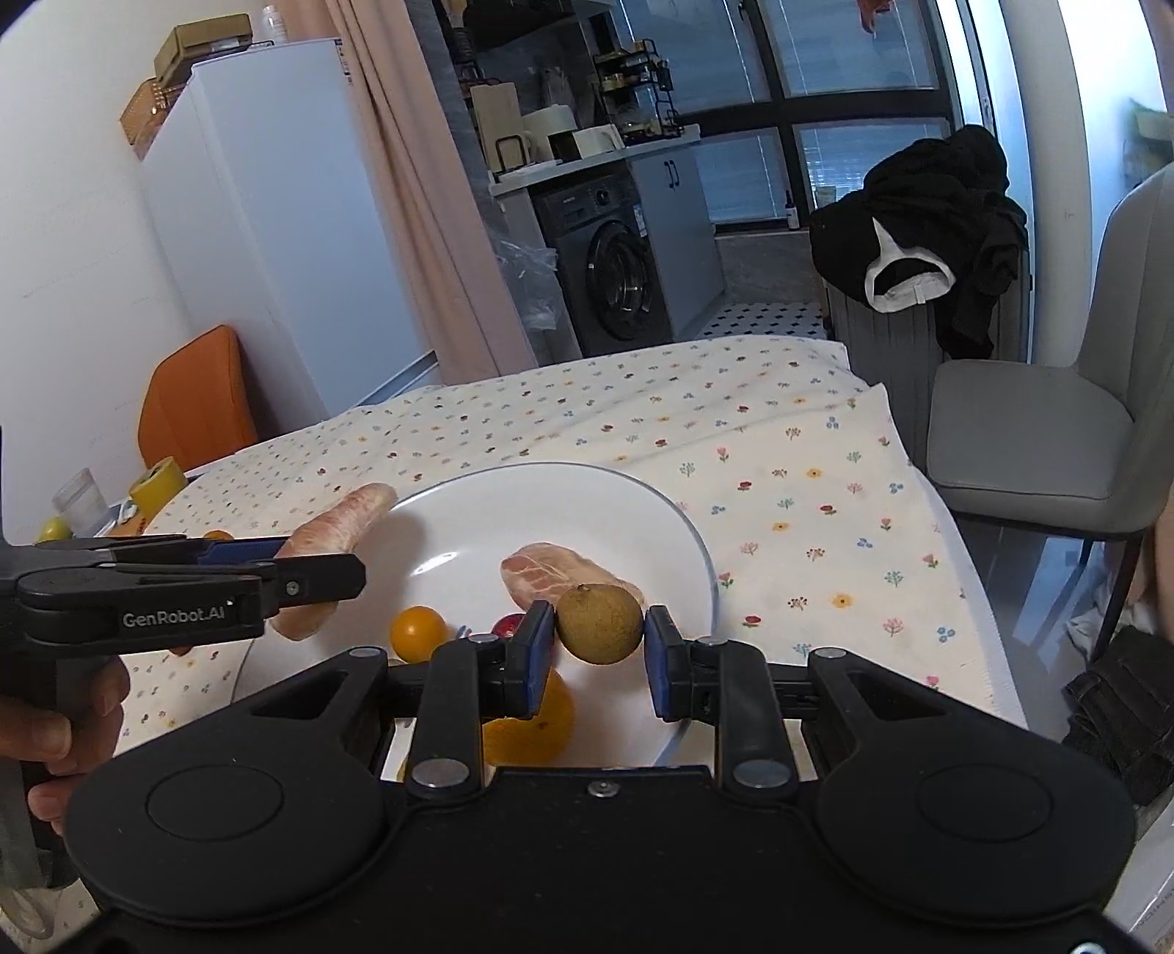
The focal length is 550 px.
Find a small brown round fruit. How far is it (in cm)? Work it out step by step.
Location: (599, 624)
Edges: (599, 584), (599, 665)
Span in the image = 665 - 584 = 81 px
True span ≈ 2.1 cm
Distance = focal length · true span / span in the image = 550 · 2.1 / 81 = 14.3 cm
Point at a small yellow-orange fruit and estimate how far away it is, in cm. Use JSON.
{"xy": [417, 632], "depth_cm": 21.3}
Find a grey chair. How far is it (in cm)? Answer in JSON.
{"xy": [1041, 425], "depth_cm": 66.6}
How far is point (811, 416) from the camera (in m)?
0.284
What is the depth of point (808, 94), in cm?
189.7
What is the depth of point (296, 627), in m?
0.183
